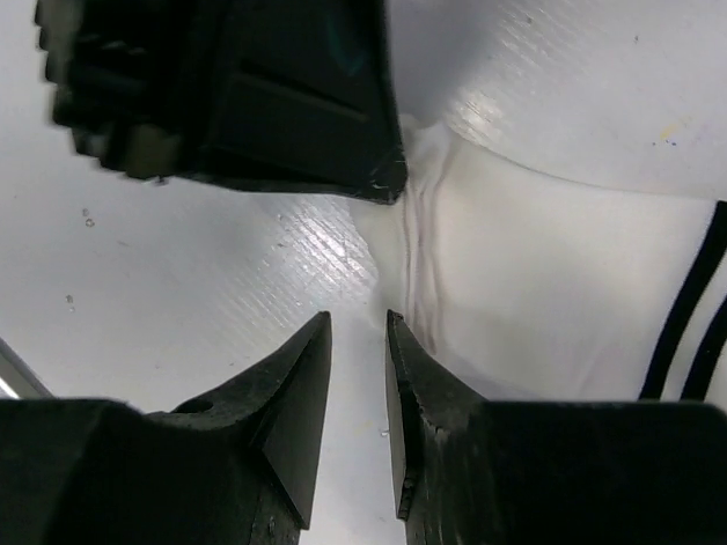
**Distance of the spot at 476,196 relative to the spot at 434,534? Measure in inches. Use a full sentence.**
The vector from the spot at 434,534 to the spot at 476,196 has a length of 4.9 in.

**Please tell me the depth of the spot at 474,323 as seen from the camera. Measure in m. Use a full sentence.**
The camera sees the spot at 474,323 at a depth of 0.171 m.

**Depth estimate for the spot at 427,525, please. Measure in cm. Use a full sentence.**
Seen from the camera, the spot at 427,525 lies at a depth of 6.4 cm.

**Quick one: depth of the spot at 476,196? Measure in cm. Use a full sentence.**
The spot at 476,196 has a depth from the camera of 16.6 cm.

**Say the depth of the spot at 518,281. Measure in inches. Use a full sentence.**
In camera coordinates, the spot at 518,281 has a depth of 6.5 in.

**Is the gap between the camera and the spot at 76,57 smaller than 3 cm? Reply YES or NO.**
NO

